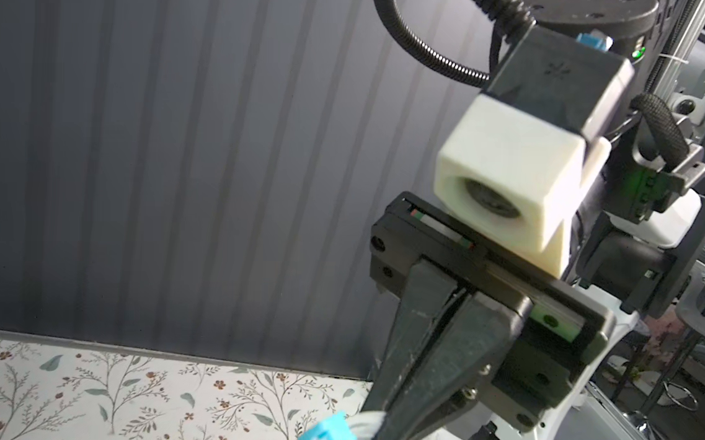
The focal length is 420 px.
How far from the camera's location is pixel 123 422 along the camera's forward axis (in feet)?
1.659

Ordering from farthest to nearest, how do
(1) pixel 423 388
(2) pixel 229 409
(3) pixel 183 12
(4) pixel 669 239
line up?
(2) pixel 229 409 → (3) pixel 183 12 → (4) pixel 669 239 → (1) pixel 423 388

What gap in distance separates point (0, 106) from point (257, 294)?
40.3 centimetres

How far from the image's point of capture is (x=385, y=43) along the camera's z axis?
58.9 centimetres

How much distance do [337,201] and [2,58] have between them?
0.446 m

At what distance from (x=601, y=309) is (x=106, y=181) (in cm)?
61.3

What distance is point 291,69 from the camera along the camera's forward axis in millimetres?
578

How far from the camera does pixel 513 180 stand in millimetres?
102

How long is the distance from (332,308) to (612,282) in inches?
17.01

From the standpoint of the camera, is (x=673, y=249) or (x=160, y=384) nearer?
(x=673, y=249)

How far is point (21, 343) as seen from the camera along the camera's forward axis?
0.563m

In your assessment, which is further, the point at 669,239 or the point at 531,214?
the point at 669,239

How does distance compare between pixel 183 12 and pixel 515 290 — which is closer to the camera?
pixel 515 290

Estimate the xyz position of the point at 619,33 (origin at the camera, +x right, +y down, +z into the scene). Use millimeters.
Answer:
(105, -69, 164)

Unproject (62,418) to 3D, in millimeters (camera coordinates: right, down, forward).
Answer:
(-337, 217, 487)

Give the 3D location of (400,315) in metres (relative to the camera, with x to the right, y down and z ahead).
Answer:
(0.019, 0.035, 0.162)

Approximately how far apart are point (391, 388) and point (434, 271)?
0.151 ft

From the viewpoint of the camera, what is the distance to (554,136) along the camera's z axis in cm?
10.1

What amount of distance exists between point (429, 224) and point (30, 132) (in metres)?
0.584

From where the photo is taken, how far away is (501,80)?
11.0cm

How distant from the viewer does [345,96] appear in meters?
0.604

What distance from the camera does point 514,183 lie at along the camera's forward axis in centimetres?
10.1

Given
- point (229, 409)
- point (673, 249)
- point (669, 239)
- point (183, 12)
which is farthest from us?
point (229, 409)
